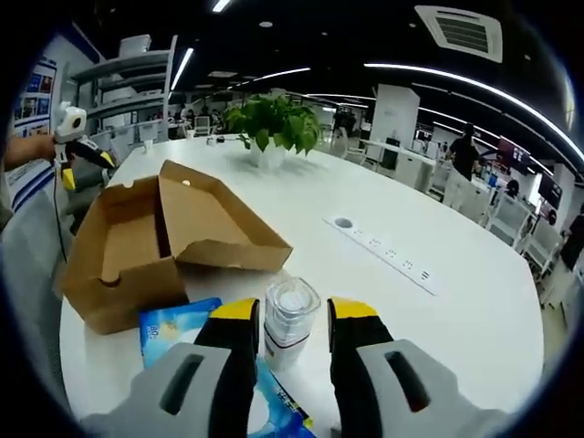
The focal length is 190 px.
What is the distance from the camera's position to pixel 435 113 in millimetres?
4276

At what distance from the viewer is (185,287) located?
224 mm

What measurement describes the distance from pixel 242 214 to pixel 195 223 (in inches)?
4.16

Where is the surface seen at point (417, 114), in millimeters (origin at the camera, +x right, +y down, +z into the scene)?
(3929, -3187, 4530)

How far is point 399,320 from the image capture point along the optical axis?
207 millimetres

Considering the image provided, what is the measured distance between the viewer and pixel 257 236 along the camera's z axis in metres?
0.31

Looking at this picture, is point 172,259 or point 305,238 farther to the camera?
point 305,238

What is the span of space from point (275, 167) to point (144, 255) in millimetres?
586

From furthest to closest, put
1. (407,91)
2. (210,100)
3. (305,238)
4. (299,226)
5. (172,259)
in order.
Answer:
1. (210,100)
2. (407,91)
3. (299,226)
4. (305,238)
5. (172,259)

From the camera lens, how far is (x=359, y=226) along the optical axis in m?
0.42

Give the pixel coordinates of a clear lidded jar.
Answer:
(290, 314)

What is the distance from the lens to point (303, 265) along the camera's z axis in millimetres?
297

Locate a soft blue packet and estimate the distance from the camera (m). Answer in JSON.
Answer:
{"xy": [172, 328], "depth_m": 0.133}

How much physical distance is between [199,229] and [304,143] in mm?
511

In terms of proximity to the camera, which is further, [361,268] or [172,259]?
[361,268]

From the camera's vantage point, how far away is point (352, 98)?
16.809 feet

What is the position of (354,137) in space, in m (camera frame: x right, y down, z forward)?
(1.804, -2.293, 5.138)

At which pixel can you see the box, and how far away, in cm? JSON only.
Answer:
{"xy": [137, 247], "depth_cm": 26.0}

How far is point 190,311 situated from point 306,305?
0.452 ft

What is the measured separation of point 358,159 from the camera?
2.88 meters

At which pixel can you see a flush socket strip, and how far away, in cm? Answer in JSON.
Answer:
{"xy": [384, 251], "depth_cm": 34.5}
